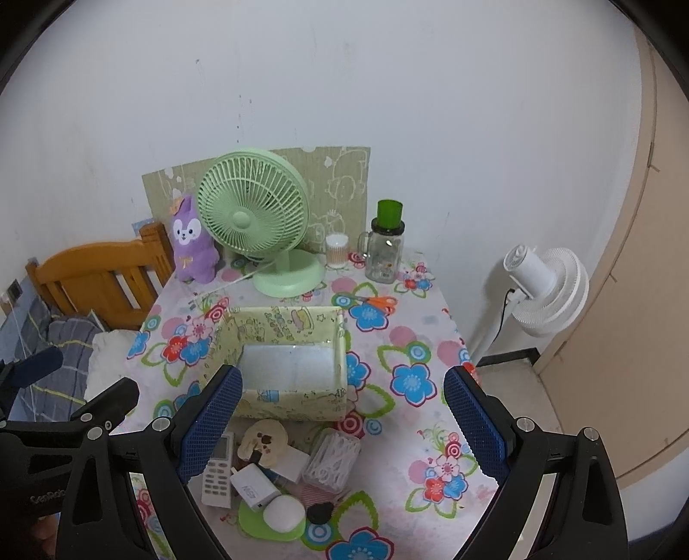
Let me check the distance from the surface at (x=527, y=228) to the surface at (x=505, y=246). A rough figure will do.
10cm.

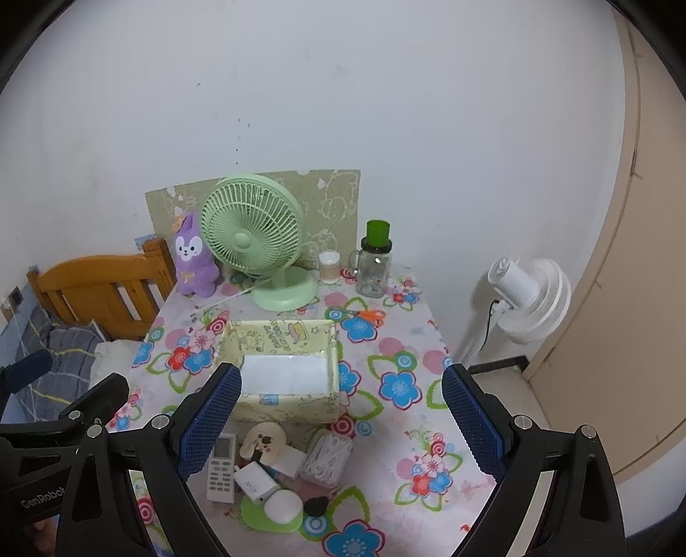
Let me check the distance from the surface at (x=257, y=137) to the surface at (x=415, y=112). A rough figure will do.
38cm.

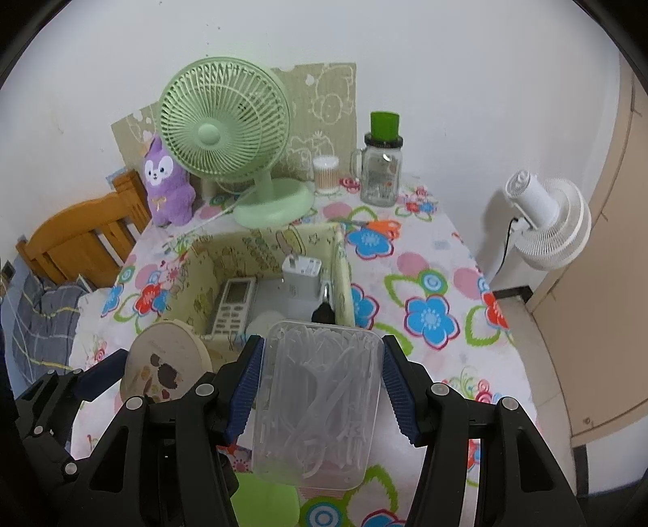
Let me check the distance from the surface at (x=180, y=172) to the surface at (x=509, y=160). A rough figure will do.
88cm.

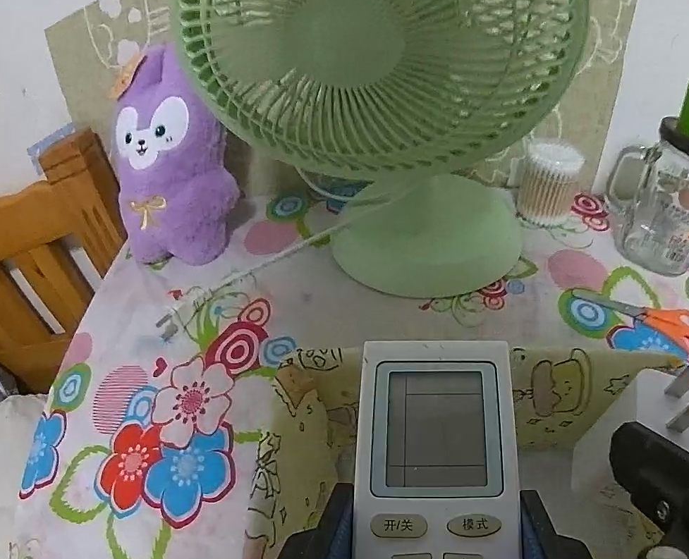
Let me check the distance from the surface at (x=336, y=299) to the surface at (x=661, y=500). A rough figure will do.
30cm.

